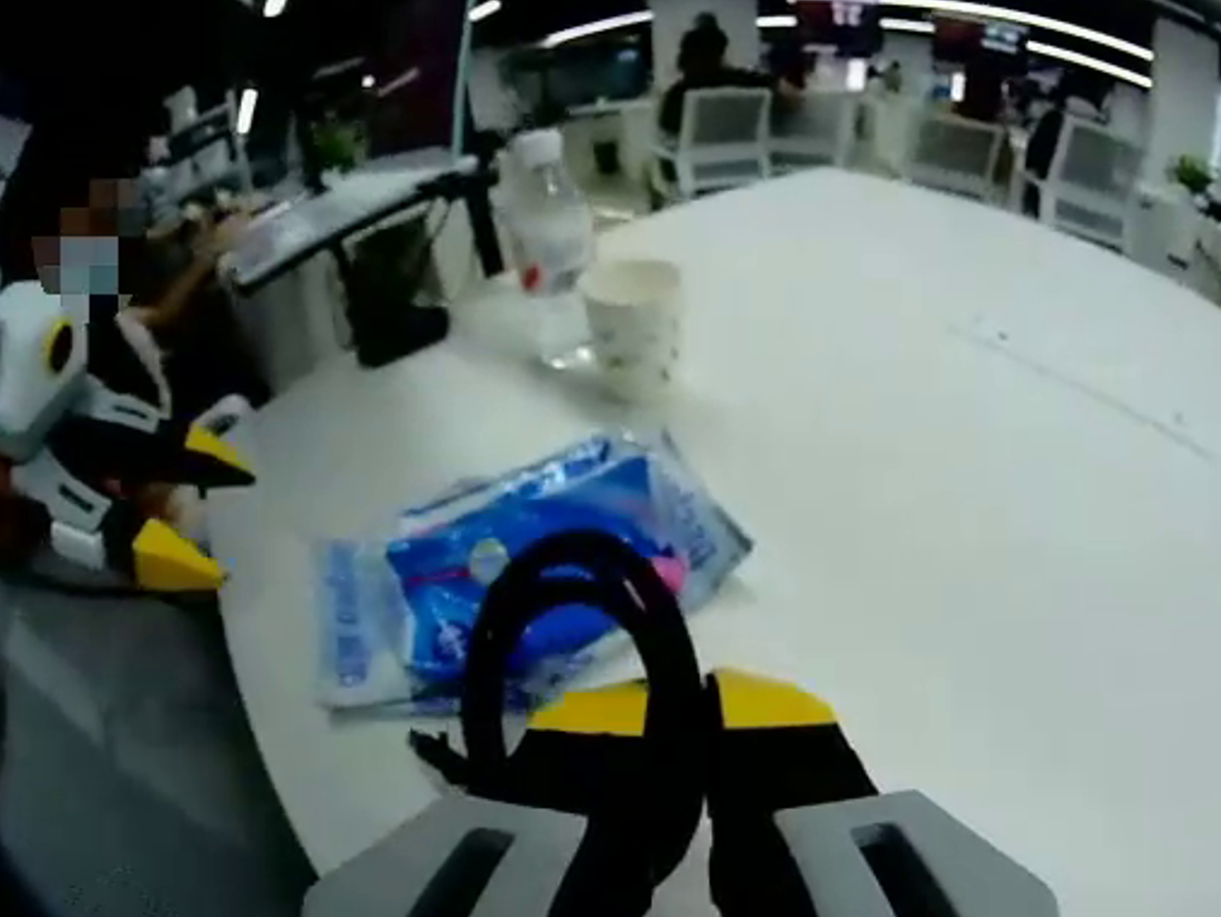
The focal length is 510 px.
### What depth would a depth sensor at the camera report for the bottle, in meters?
0.310 m

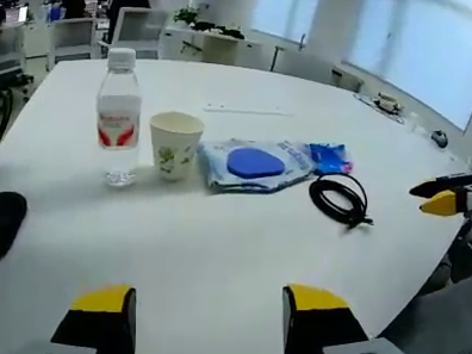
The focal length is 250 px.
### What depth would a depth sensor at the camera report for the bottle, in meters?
0.257 m

